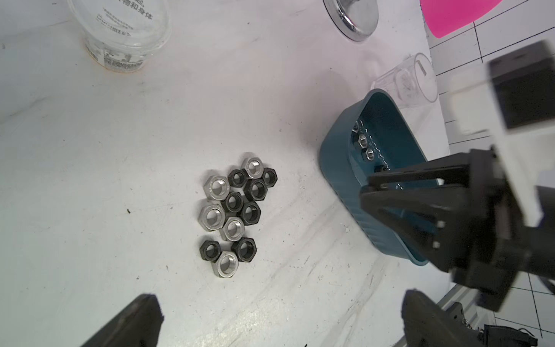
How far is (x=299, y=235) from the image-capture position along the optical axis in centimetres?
34.1

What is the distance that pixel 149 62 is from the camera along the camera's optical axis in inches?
9.70

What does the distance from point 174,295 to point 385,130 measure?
1.227 feet

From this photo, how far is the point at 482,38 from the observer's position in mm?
656

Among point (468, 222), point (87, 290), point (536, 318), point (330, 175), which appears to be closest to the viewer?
point (468, 222)

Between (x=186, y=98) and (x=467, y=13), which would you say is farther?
(x=467, y=13)

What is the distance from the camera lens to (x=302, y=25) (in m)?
0.39

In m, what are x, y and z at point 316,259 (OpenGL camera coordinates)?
(0.053, -0.107, -0.355)

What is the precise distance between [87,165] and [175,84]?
0.11 meters

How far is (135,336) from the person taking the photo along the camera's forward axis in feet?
0.28

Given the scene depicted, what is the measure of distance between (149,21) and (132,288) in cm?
20.6

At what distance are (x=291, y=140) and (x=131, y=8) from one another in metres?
0.22

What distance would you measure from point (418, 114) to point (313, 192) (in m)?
0.40

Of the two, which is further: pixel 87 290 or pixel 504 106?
pixel 87 290

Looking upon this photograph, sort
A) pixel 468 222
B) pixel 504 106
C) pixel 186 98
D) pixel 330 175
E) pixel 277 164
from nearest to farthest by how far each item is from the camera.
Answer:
pixel 504 106 < pixel 468 222 < pixel 186 98 < pixel 277 164 < pixel 330 175

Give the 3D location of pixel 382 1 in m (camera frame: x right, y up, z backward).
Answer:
(0.238, 0.366, -0.566)

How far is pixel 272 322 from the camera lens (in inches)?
11.94

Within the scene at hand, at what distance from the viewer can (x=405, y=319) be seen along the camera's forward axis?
94 millimetres

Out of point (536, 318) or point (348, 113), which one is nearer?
point (348, 113)

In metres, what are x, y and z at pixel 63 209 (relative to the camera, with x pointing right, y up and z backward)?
(-0.166, -0.026, -0.198)

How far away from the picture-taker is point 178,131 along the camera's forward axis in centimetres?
25.8

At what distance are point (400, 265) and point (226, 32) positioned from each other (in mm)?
455

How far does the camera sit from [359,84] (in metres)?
0.47
